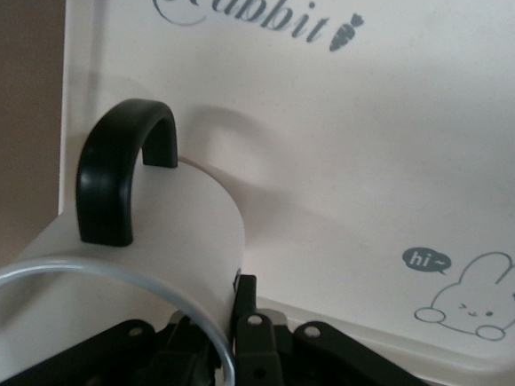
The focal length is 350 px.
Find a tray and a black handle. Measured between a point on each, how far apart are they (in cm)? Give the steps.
Tray: pixel (355, 97), depth ≈ 15.5 cm
Black handle: pixel (138, 123), depth ≈ 11.1 cm
Gap in the image plane ≈ 8.5 cm
Depth gap = 15.5 − 11.1 = 4.4 cm
Total distance = √(gap in the image plane² + depth gap²) = √(8.5² + 4.4²) = 9.6 cm
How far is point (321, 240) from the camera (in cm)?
19.2
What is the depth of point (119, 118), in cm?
10.9
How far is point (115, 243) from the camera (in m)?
0.105
